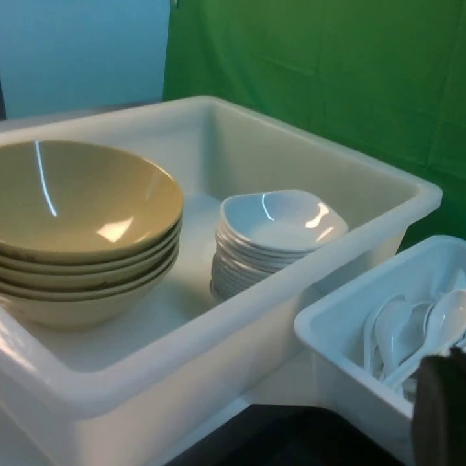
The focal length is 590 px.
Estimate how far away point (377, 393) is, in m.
0.467
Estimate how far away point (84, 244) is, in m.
0.639
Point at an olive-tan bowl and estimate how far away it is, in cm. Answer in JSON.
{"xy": [64, 202], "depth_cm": 66.0}
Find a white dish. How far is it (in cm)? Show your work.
Location: (283, 221)
Endpoints: (224, 221), (344, 221)
Size in pixels = 344 - 224 = 120 px
Real size ~ 12.4 cm
Depth = focal length * real size / size in pixels = 590 * 12.4 / 120 = 61.0 cm
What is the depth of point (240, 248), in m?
0.576
